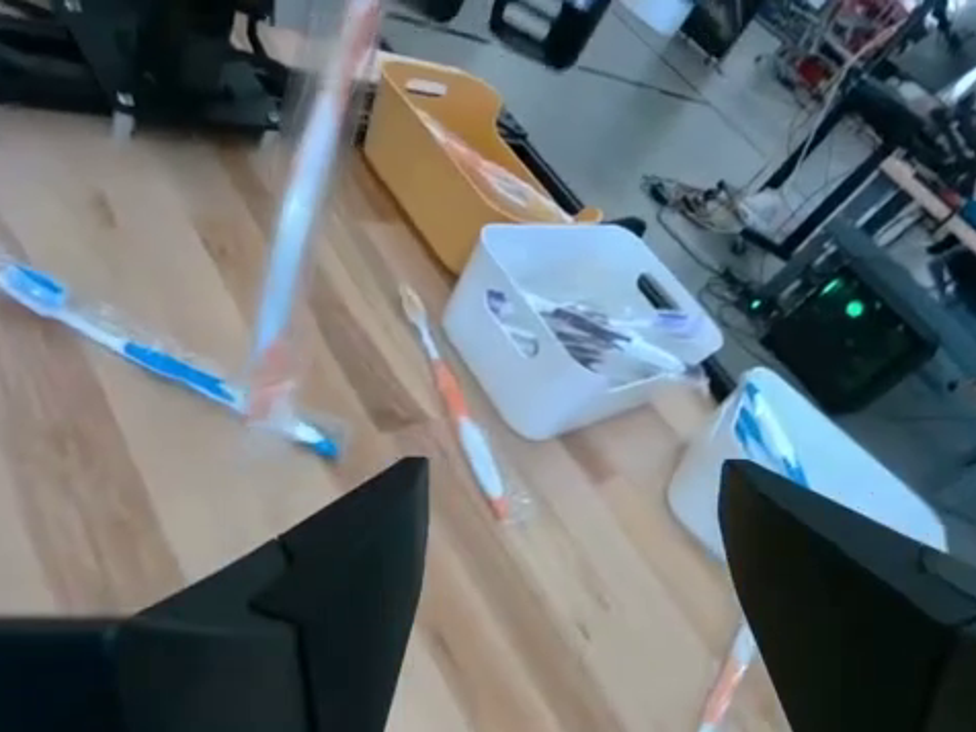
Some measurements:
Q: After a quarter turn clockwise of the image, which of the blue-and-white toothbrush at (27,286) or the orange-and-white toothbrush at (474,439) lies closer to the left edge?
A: the orange-and-white toothbrush
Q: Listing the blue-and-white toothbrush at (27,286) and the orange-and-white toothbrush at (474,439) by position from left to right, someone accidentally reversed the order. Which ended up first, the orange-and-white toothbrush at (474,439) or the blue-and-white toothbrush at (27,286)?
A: the orange-and-white toothbrush
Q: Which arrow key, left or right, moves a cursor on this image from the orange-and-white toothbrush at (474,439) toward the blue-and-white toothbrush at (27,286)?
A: left
